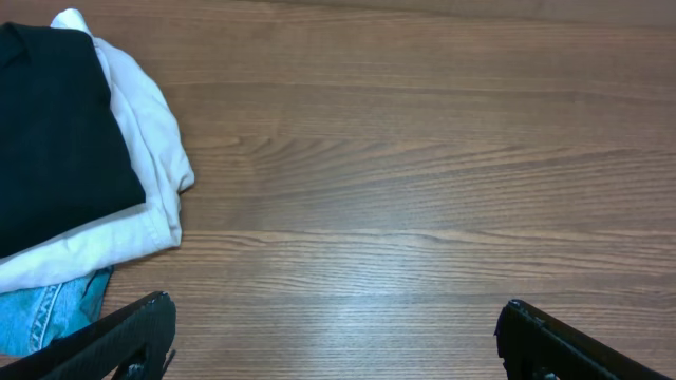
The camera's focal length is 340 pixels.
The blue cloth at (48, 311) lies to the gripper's left.
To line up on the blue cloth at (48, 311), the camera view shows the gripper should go down.
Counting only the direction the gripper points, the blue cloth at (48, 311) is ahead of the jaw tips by 14.7 cm.
